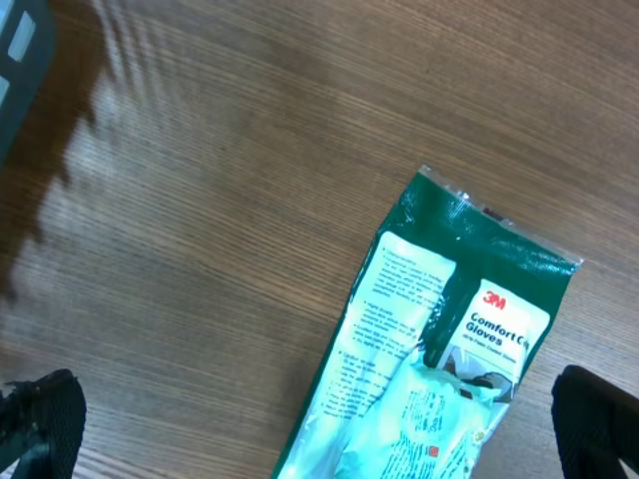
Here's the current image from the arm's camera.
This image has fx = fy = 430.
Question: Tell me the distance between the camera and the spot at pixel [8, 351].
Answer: 24.8 centimeters

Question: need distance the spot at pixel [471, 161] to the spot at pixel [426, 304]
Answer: 10.1 centimeters

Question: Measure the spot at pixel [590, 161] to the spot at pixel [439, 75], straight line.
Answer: 12.6 centimeters

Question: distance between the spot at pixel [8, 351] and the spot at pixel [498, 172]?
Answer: 32.2 centimeters

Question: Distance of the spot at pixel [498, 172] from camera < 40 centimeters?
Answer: yep

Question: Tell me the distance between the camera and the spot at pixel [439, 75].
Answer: 28.4 centimeters

